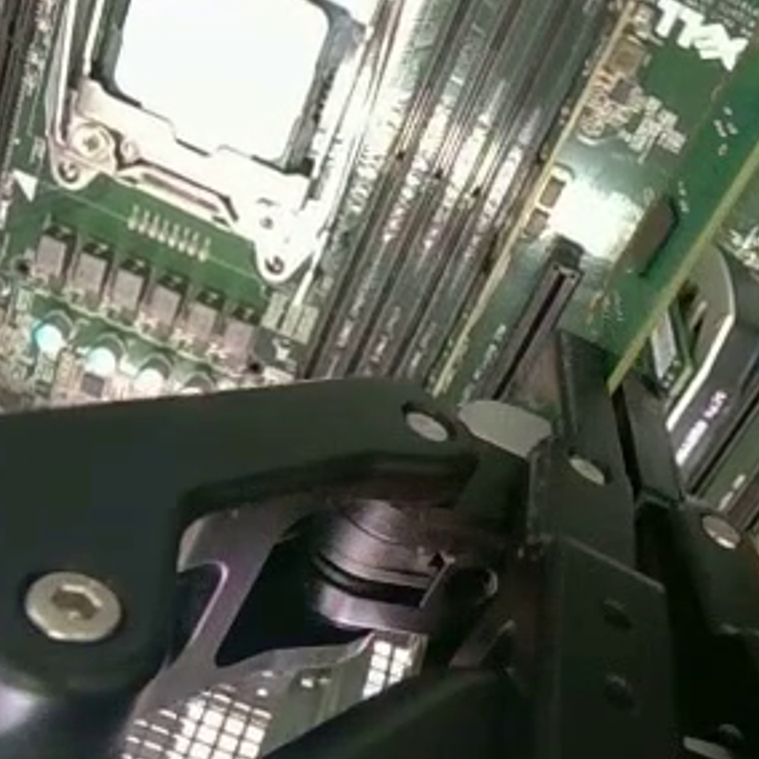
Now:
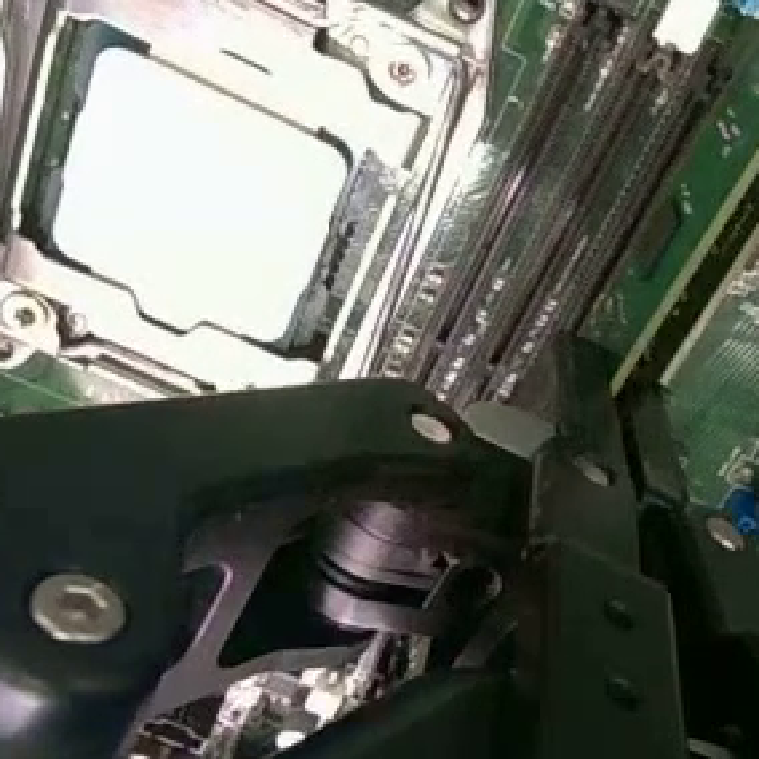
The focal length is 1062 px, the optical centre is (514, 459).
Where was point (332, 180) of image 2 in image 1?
[318, 35]
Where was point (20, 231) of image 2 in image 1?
[89, 76]
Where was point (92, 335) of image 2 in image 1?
[140, 159]
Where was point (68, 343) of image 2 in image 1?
[122, 165]
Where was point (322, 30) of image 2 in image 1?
out of view
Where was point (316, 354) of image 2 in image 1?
[307, 172]
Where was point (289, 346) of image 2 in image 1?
[287, 164]
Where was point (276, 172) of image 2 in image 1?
[276, 28]
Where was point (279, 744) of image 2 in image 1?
hidden
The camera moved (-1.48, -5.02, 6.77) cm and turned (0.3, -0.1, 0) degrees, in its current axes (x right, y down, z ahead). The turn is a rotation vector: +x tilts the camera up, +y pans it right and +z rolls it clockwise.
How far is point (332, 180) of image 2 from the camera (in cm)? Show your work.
Match in image 1: (318, 35)
Lens distortion: small
With the camera's turn undone = (318, 35) rotated by (-0.3, 0.1, 0) degrees = (320, 42)
Parallax in y = 42 - 180 = -138 px
Pixels from centre = 42 - 459 = -417 px
Depth = (focal length * move down - pixels from centre * move ahead) / parallax = (1062 * (-5.02) - (-417) * 6.77) / (-138) = (-5331.24 - (-2823.09)) / (-138) = -2508.15 / (-138) = 18.2 cm
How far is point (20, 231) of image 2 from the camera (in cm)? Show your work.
Match in image 1: (89, 76)
Lens distortion: small
With the camera's turn undone = (89, 76) rotated by (-0.3, 0.1, 0) degrees = (92, 83)
Parallax in y = 83 - 231 = -148 px
Pixels from centre = 83 - 459 = -376 px
Depth = (focal length * move down - pixels from centre * move ahead) / parallax = (1062 * (-5.02) - (-376) * 6.77) / (-148) = (-5331.24 - (-2545.52)) / (-148) = -2785.72 / (-148) = 18.8 cm
